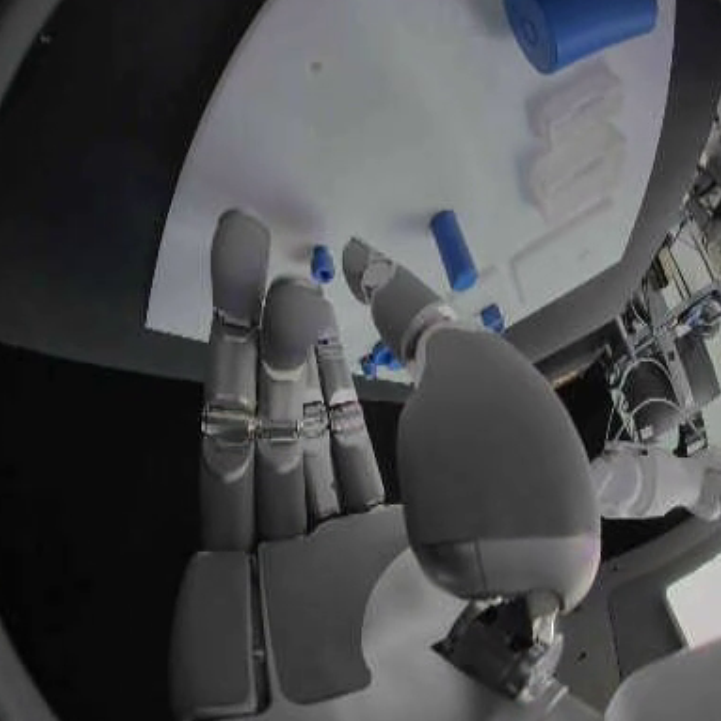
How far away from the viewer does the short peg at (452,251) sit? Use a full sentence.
The distance from the camera to the short peg at (452,251) is 125 millimeters.
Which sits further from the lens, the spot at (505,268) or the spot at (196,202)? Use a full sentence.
Checking the spot at (196,202) against the spot at (505,268), the farther from the camera turns out to be the spot at (505,268).
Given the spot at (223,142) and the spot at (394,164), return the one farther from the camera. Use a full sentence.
Ranking the spot at (223,142) and the spot at (394,164) by depth, the farther comes out as the spot at (394,164).
